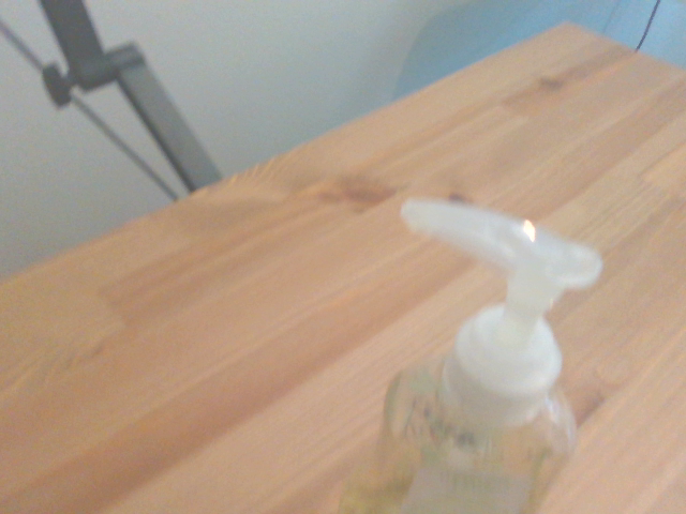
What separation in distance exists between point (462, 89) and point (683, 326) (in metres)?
0.263

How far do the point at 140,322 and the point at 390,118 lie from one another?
255 millimetres

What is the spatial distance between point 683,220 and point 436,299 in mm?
187

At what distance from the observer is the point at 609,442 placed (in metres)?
0.314

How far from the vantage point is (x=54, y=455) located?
29.3 cm

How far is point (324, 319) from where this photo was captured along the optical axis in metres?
0.357

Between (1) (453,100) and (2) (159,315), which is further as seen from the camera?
(1) (453,100)

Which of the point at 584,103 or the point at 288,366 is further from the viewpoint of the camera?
the point at 584,103

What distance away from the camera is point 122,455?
0.294 meters

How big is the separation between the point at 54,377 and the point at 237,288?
10.4 cm

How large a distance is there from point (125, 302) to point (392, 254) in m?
0.157

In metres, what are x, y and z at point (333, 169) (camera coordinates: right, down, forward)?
(-0.004, -0.067, 0.453)

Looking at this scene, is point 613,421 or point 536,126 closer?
point 613,421

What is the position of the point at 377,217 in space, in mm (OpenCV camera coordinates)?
(25, -30, 419)

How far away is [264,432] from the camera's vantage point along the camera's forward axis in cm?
30.7

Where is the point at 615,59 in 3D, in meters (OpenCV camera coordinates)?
(0.245, -0.183, 0.583)

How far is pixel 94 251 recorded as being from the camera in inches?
15.33

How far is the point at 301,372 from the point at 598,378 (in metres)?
0.154

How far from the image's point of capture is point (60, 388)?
1.042 feet

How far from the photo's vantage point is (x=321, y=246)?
398 mm

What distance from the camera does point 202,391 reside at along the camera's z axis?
32.0 cm
